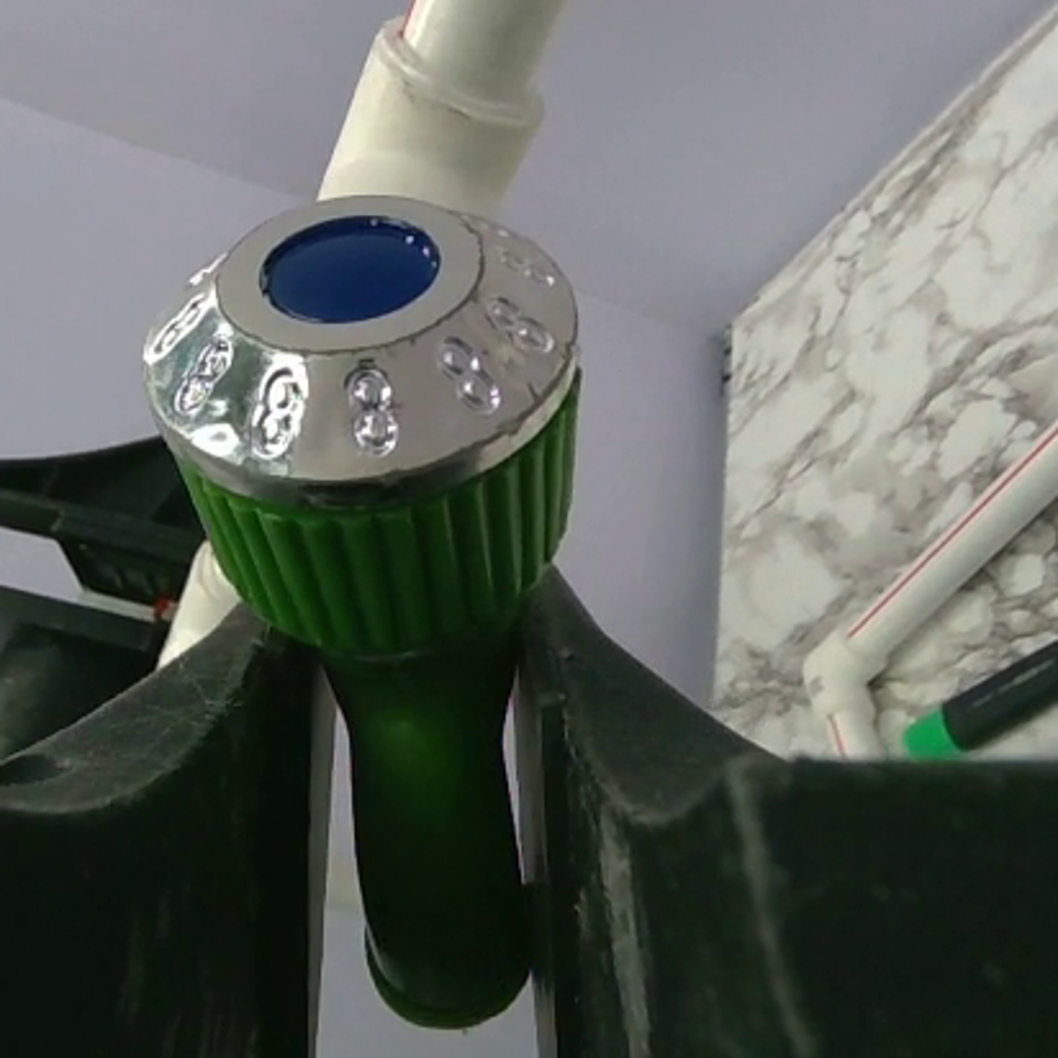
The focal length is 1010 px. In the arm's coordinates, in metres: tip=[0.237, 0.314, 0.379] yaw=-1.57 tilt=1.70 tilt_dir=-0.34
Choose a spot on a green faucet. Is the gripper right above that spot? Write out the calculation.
Green faucet: at (394, 548)
Where the gripper would land: right of the picture
Offset right in the picture ≈ 0.036 m, after correcting for the viewing angle (in raw pixels, the point is left of the landing spot)
Offset up in the picture ≈ -0.047 m
Picture right, in the arm's axes = (cos(yaw), sin(yaw)) = (cos(-1.57), sin(-1.57)) = (0.001, -1.000)
Picture up, in the arm's axes = (-sin(yaw), cos(yaw)) = (1.000, 0.001)
Move = offset right × picture right + offset up × picture up = 0.036 × (0.001, -1.000) + (-0.047) × (1.000, 0.001) = (-0.047, -0.036) m
Target = tip + move = (0.237, 0.314) + (-0.047, -0.036) = (0.190, 0.278) m
Distance to move = √((-0.047)² + (-0.036)²) = 0.059 m
Lined up (within 0.02 m)? 0.059 ≥ 0.02, so no
